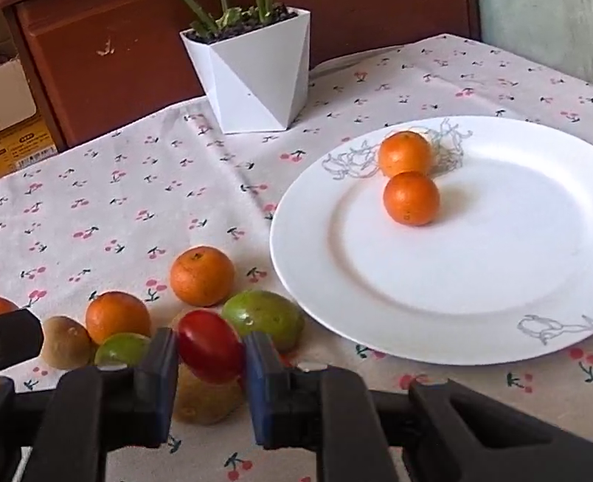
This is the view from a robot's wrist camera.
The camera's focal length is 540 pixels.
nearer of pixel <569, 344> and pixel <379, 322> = pixel <569, 344>
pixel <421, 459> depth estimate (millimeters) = 83
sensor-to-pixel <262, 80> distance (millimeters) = 395
